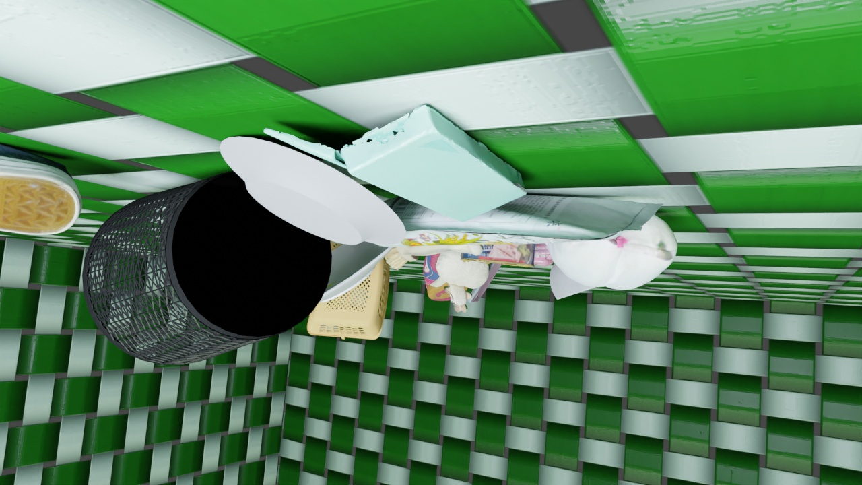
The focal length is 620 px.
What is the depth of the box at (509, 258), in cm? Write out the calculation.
Opposite edges: (472, 293), (551, 258)
Physical span ≈ 14.3 cm
Span in pixels = √((551 − 472)² + (293 − 258)²) = 86 px
Depth = focal length × physical span ÷ span in pixels = 620 × 14.3 ÷ 86 = 103.1 cm
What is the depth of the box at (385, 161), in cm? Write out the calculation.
Opposite edges: (265, 130), (525, 194)
Physical span ≈ 20.3 cm
Span in pixels = √((525 − 265)² + (194 − 130)²) = 268 px
Depth = focal length × physical span ÷ span in pixels = 620 × 20.3 ÷ 268 = 47.0 cm
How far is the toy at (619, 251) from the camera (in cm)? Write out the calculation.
Opposite edges: (549, 277), (677, 243)
Physical span ≈ 15.0 cm
Span in pixels = √((677 − 549)² + (277 − 243)²) = 132 px
Depth = focal length × physical span ÷ span in pixels = 620 × 15.0 ÷ 132 = 70.5 cm
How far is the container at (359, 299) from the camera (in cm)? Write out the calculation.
Opposite edges: (377, 255), (377, 338)
Physical span ≈ 14.0 cm
Span in pixels = 338 − 255 = 83 px
Depth = focal length × physical span ÷ span in pixels = 620 × 14.0 ÷ 83 = 104.6 cm
